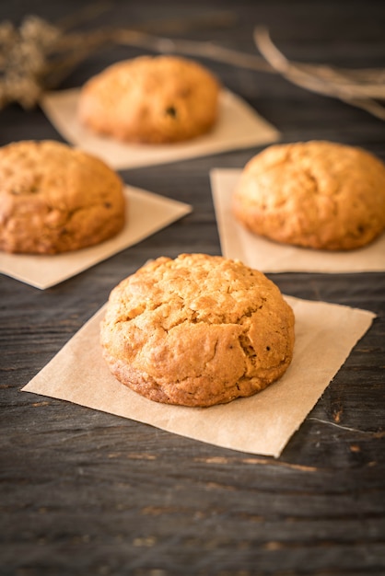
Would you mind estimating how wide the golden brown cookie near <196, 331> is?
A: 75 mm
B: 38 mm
A
